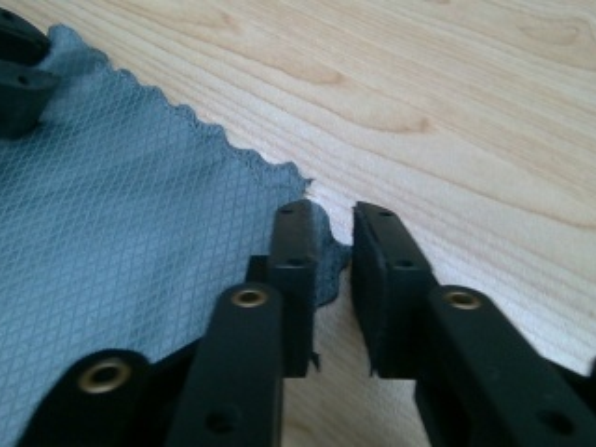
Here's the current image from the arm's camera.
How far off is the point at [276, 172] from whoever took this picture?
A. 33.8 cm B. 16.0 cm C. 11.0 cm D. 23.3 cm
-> C
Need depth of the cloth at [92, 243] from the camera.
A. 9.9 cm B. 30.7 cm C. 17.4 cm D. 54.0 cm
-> A
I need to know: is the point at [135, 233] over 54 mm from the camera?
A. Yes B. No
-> A
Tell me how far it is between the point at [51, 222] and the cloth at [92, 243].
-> 1.3 cm
